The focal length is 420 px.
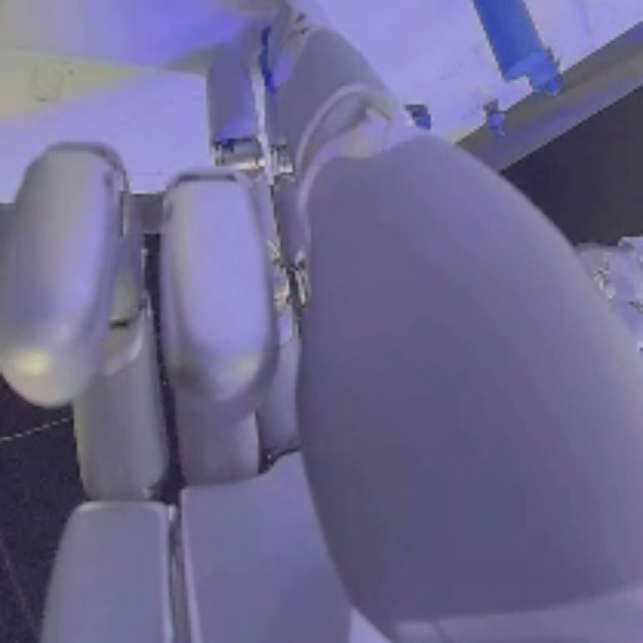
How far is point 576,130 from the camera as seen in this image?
2.040 ft

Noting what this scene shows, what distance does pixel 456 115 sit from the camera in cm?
29.8

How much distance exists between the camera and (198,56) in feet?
0.448

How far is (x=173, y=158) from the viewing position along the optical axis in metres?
0.204

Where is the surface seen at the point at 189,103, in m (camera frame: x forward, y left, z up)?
(0.163, 0.059, 0.071)

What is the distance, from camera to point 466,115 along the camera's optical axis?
306 mm

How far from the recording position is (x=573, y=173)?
647 millimetres

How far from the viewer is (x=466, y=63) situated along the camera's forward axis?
214 millimetres

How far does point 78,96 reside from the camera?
131 millimetres

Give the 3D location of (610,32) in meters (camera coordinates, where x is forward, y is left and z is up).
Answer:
(0.234, -0.225, 0.172)

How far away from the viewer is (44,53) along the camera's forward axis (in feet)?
0.343

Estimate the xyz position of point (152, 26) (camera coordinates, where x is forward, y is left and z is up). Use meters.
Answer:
(0.114, 0.057, 0.071)
